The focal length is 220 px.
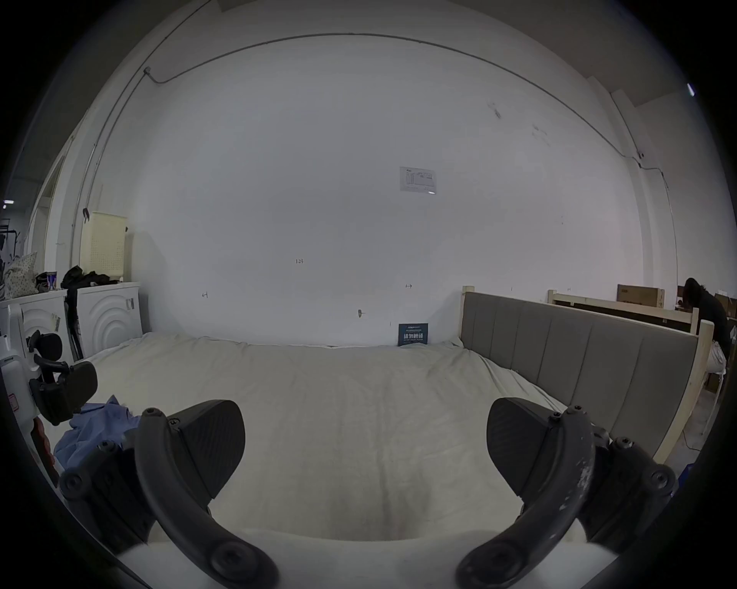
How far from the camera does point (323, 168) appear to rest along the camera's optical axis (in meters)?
1.11

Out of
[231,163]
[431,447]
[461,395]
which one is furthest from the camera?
[231,163]

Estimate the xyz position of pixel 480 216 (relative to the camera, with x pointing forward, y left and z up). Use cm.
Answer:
(120.9, -70.4, 50.2)

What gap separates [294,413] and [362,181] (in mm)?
1169

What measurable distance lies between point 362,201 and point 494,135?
119.4cm

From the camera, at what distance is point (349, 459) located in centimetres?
37.3

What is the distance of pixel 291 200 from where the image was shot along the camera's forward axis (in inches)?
44.01

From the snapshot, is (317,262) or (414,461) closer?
(414,461)

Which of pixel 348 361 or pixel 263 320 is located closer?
pixel 348 361

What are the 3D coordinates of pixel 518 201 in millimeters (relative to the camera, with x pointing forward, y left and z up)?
(1220, -1068, 669)

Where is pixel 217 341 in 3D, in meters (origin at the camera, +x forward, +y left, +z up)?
(1.017, 0.855, -0.261)

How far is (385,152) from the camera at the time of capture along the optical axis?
1.13 m

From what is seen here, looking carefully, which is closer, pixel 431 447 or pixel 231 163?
pixel 431 447

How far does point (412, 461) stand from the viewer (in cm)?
36.4

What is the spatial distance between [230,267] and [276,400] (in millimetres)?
913

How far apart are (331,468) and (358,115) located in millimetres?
1676

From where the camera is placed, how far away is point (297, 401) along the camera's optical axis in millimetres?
581

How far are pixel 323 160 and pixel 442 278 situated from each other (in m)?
0.99

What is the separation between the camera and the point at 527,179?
121.0 centimetres

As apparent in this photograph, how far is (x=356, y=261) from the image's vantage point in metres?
1.18

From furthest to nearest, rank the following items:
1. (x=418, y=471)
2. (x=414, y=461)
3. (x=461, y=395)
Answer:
1. (x=461, y=395)
2. (x=414, y=461)
3. (x=418, y=471)

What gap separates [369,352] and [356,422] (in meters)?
0.56

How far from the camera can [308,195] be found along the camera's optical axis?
1.12m
